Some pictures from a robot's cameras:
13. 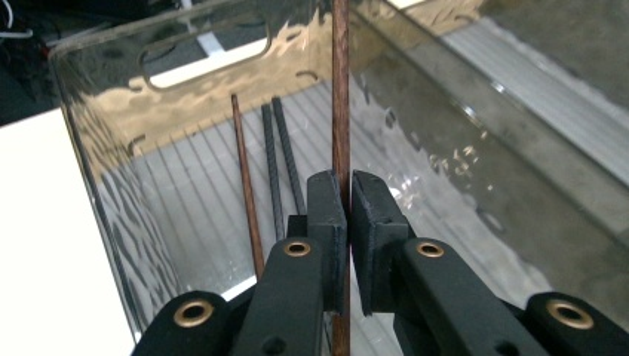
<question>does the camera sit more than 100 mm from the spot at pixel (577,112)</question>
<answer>Yes.</answer>
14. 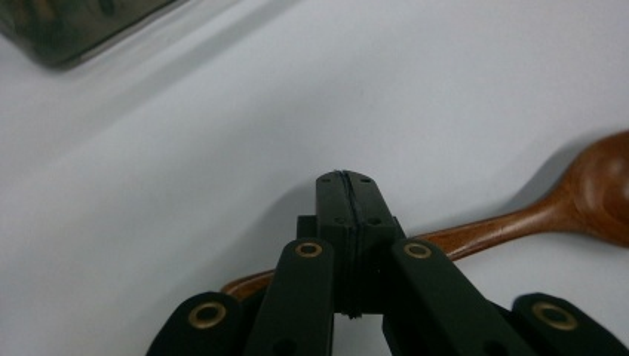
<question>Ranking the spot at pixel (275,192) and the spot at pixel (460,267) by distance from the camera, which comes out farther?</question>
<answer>spot at pixel (275,192)</answer>
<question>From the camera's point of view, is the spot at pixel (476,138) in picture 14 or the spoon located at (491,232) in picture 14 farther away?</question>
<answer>spot at pixel (476,138) in picture 14</answer>
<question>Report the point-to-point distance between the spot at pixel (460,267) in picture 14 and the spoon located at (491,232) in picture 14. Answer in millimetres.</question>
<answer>14</answer>
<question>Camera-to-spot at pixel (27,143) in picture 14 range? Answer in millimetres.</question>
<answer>120</answer>
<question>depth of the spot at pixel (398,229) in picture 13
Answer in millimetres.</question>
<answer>77</answer>
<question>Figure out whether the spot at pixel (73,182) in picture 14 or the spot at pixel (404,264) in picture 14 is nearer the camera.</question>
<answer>spot at pixel (404,264) in picture 14</answer>
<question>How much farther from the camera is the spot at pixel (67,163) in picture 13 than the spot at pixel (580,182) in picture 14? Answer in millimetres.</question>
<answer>103</answer>
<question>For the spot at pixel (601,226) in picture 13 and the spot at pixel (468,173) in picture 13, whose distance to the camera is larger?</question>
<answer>spot at pixel (468,173) in picture 13</answer>
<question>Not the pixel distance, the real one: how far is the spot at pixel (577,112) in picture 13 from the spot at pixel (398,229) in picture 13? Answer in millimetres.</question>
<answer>258</answer>
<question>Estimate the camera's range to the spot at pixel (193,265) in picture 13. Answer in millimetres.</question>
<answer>178</answer>
